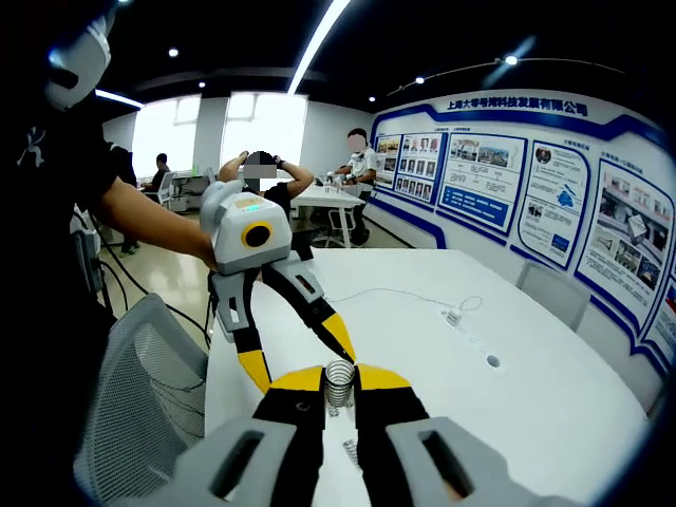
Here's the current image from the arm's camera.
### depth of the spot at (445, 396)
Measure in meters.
0.325 meters from the camera.

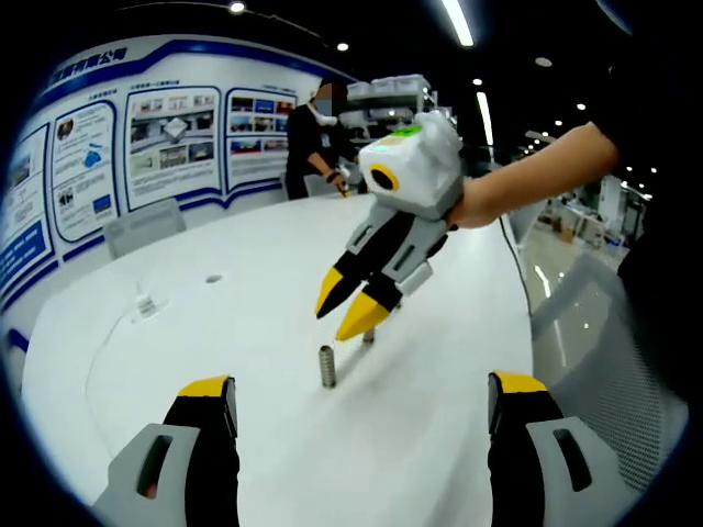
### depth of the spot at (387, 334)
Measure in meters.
0.320 meters from the camera.

